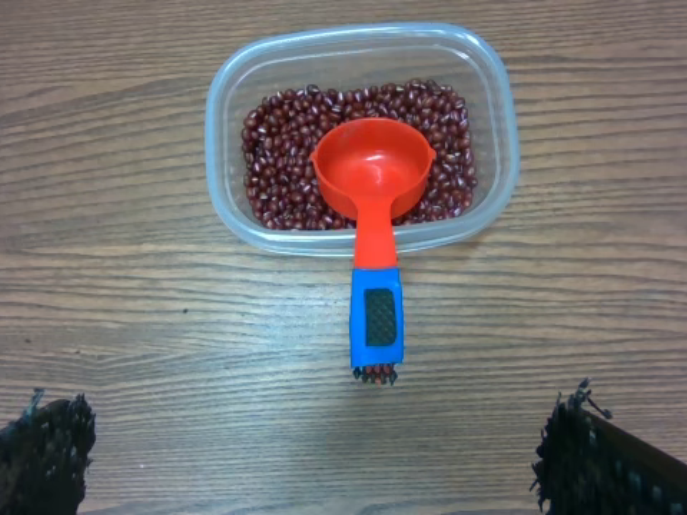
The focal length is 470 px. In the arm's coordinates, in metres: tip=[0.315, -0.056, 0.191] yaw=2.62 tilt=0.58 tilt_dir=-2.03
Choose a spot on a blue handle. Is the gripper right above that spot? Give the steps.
Blue handle: at (375, 322)
Where the gripper would land: (336, 358)
Offset right in the image ≈ 0.018 m
Offset up in the image ≈ 0.022 m
Image right, in the arm's axes = (cos(yaw), sin(yaw)) = (cos(2.62), sin(2.62)) = (-0.867, 0.498)
Image up, in the arm's axes = (-sin(yaw), cos(yaw)) = (-0.498, -0.867)
Move = offset right × image right + offset up × image up = 0.018 × (-0.867, 0.498) + 0.022 × (-0.498, -0.867) = (-0.027, -0.010) m
New position = tip + move = (0.315, -0.056) + (-0.027, -0.010) = (0.288, -0.066) m
Distance to move = √((-0.027)² + (-0.010)²) = 0.029 m
Lined up (within 0.02 m)? 0.029 ≥ 0.02, so no
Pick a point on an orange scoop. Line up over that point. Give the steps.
Orange scoop: at (372, 156)
Where the gripper would land: (336, 358)
Offset right in the image ≈ 0.022 m
Offset up in the image ≈ 0.122 m
Image right, in the arm's axes = (cos(yaw), sin(yaw)) = (cos(2.62), sin(2.62)) = (-0.867, 0.498)
Image up, in the arm's axes = (-sin(yaw), cos(yaw)) = (-0.498, -0.867)
Move = offset right × image right + offset up × image up = 0.022 × (-0.867, 0.498) + 0.122 × (-0.498, -0.867) = (-0.080, -0.095) m
New position = tip + move = (0.315, -0.056) + (-0.080, -0.095) = (0.235, -0.151) m
Distance to move = √((-0.080)² + (-0.095)²) = 0.124 m
Lined up before moving (within 0.02 m)? 0.124 ≥ 0.02, so no
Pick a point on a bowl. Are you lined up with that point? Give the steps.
Bowl: at (359, 56)
Where the gripper would land: (336, 358)
Offset right in the image ≈ 0.013 m
Offset up in the image ≈ 0.166 m
Image right, in the arm's axes = (cos(yaw), sin(yaw)) = (cos(2.62), sin(2.62)) = (-0.867, 0.498)
Image up, in the arm's axes = (-sin(yaw), cos(yaw)) = (-0.498, -0.867)
Move = offset right × image right + offset up × image up = 0.013 × (-0.867, 0.498) + 0.166 × (-0.498, -0.867) = (-0.094, -0.137) m
New position = tip + move = (0.315, -0.056) + (-0.094, -0.137) = (0.221, -0.193) m
Distance to move = √((-0.094)² + (-0.137)²) = 0.166 m
Lined up (within 0.02 m)? 0.166 ≥ 0.02, so no
